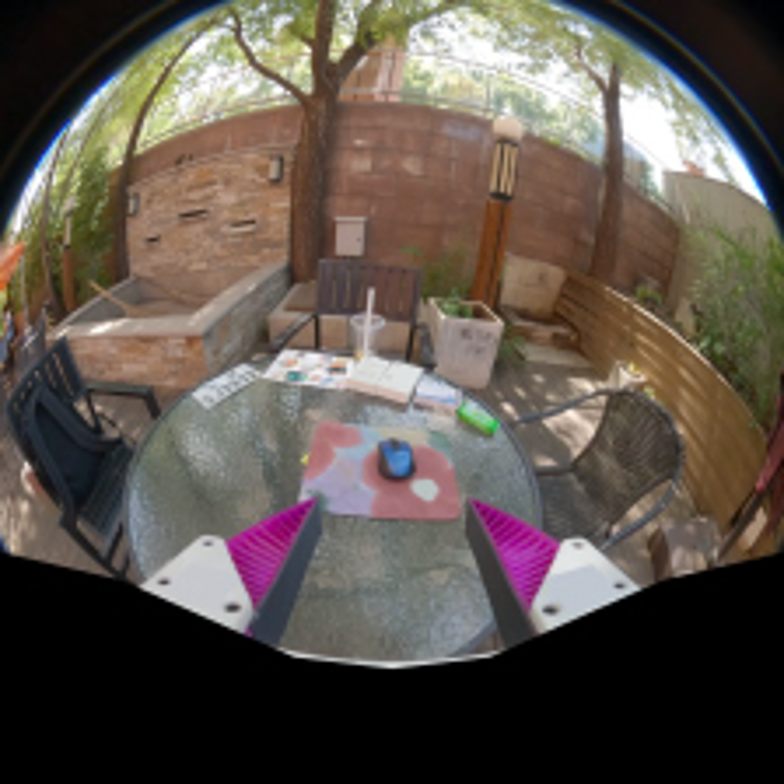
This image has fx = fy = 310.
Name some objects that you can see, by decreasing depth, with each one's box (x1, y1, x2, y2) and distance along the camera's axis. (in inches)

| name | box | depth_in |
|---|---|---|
| wooden lamp post | [469, 116, 525, 308] | 84.1 |
| white planter | [427, 298, 504, 388] | 75.8 |
| black chair | [270, 259, 434, 368] | 52.1 |
| plastic cup with straw | [350, 287, 385, 360] | 29.1 |
| gray wicker chair | [511, 388, 686, 550] | 29.0 |
| open book | [346, 357, 424, 402] | 27.5 |
| green box | [458, 399, 497, 434] | 24.9 |
| blue computer mouse | [378, 438, 416, 480] | 19.4 |
| colorful mouse pad | [301, 420, 462, 522] | 19.3 |

